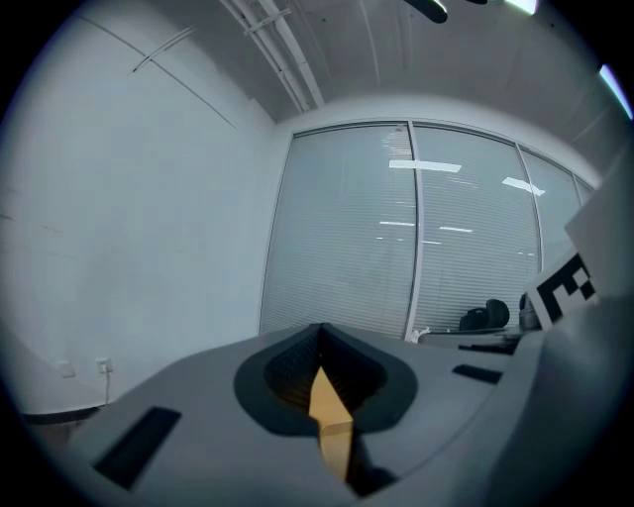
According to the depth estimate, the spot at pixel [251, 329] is 1029mm from the camera.
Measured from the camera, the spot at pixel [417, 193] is 808mm away.
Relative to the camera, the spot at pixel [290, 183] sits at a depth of 1112mm.
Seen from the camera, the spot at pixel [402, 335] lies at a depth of 752mm.
